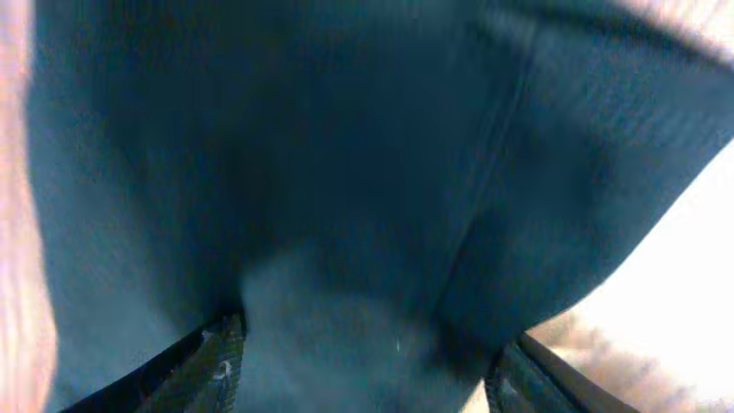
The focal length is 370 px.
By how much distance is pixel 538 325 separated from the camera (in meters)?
0.088

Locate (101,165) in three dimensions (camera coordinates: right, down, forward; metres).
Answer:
(-0.072, -0.011, 0.102)

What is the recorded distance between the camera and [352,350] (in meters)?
0.105

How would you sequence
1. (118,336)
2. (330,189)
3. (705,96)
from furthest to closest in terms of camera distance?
(118,336) → (330,189) → (705,96)

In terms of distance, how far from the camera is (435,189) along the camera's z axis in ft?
0.264

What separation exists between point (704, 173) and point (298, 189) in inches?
3.15

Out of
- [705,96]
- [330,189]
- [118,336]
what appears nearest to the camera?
[705,96]

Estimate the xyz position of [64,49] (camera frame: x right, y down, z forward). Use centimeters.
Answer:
(-7.2, -3.7, 8.9)

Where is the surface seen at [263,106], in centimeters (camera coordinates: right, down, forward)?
(-2.2, -2.2, 8.2)

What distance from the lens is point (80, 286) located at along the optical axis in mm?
125

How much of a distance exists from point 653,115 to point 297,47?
6.7 cm

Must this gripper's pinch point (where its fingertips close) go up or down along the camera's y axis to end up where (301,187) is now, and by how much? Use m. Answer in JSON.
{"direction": "up", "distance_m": 0.039}

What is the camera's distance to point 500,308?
0.291ft

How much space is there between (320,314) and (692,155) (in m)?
0.088

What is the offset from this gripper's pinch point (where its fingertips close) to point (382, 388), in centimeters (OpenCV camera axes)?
(0.6, 1.9, 1.4)

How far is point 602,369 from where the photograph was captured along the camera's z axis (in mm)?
88

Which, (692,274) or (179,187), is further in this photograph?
(179,187)

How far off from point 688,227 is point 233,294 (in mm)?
109

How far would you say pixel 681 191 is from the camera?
69mm

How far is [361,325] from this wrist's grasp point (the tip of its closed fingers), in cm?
0.6

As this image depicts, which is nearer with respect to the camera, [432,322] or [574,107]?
[574,107]

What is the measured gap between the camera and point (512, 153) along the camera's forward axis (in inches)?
2.91

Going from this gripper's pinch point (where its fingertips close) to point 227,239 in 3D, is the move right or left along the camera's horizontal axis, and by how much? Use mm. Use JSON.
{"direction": "left", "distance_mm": 36}

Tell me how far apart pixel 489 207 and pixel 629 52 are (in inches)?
1.43

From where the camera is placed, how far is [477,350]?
96 mm
